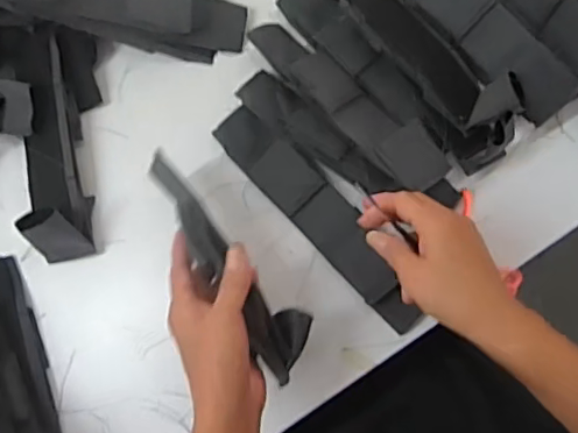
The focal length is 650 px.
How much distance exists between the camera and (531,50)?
1.654ft

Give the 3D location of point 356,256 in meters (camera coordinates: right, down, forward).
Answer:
(0.054, 0.033, 0.527)

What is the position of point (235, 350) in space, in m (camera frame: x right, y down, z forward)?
(-0.035, 0.088, 0.430)

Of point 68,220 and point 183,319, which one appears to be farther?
point 68,220

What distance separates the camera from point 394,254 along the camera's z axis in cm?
44.7

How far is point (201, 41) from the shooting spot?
0.58m

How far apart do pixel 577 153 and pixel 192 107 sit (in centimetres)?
32.6

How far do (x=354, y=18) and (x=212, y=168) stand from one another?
0.17 m

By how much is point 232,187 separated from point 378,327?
0.17 meters

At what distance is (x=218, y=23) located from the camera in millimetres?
584

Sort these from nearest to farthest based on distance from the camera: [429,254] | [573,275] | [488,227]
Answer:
[429,254] → [488,227] → [573,275]

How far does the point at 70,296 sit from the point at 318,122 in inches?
10.05

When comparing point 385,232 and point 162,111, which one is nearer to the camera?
point 385,232

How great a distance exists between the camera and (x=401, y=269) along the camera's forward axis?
43.8 cm

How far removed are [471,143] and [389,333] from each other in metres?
0.16

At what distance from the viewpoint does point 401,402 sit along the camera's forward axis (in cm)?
58.9

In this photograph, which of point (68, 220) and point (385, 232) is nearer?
point (385, 232)

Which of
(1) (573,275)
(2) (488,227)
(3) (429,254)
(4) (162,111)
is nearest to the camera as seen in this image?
(3) (429,254)

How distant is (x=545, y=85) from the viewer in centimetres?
50.5

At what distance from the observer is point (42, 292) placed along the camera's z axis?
563 millimetres

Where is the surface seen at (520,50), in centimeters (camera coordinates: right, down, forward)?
(18.3, -13.1, 50.9)

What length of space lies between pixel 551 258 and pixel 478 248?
89.3 cm

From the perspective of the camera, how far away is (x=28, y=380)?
0.53 meters
